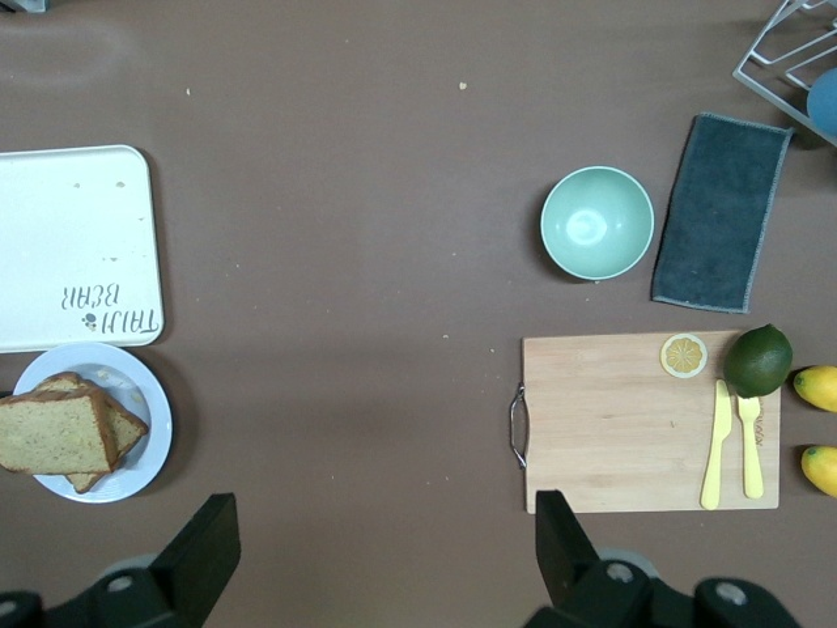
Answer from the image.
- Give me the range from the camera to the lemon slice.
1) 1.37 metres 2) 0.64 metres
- 2
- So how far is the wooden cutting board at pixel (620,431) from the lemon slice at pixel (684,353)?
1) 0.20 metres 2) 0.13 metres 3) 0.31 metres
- 2
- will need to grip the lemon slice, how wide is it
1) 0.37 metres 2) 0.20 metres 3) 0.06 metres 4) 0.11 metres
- 3
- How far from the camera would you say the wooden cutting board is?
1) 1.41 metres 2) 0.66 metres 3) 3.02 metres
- 2
